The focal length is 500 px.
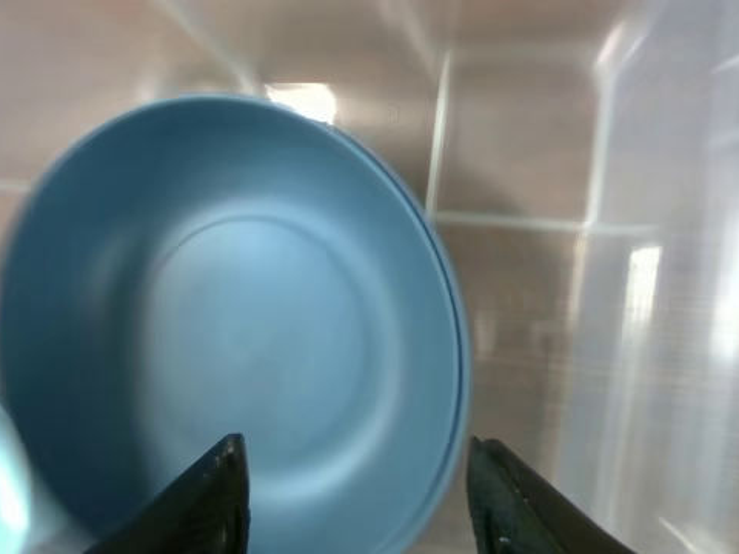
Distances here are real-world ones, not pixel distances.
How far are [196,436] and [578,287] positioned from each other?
192 millimetres

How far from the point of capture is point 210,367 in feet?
0.81

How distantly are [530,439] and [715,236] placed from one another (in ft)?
0.37

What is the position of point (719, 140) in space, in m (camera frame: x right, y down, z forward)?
(0.141, -0.055, 0.198)

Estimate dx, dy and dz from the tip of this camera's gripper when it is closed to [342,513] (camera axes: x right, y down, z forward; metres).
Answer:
(-0.011, 0.063, 0.111)

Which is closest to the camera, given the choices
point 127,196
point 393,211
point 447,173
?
point 393,211

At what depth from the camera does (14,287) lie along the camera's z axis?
0.20 metres

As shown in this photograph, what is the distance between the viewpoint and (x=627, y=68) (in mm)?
208

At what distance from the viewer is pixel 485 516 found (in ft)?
0.28

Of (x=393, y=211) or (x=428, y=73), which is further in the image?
(x=428, y=73)

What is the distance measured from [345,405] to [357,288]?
54mm

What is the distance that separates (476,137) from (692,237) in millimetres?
99

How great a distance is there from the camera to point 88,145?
0.612 ft

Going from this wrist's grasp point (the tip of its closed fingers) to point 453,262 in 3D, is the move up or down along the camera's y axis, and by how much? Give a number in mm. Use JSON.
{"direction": "up", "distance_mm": 41}

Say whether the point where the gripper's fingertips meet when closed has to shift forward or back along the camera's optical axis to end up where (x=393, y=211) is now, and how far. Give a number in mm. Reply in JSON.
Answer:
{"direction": "forward", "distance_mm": 82}

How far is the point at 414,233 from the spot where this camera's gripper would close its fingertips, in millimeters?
93

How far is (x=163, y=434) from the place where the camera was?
0.795 feet

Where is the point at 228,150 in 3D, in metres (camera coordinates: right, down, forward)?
(-0.057, -0.052, 0.202)

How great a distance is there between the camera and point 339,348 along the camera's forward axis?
223mm

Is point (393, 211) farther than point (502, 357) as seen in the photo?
No

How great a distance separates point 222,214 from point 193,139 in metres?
0.04

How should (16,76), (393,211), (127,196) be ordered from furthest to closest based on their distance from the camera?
(16,76) → (127,196) → (393,211)

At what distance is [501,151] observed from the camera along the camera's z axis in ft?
0.74

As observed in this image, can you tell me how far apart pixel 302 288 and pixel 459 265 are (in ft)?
0.24

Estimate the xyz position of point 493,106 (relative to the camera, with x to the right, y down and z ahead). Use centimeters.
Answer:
(5.6, -7.7, 22.5)

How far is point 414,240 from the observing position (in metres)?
0.17

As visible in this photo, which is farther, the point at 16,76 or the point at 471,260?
the point at 16,76
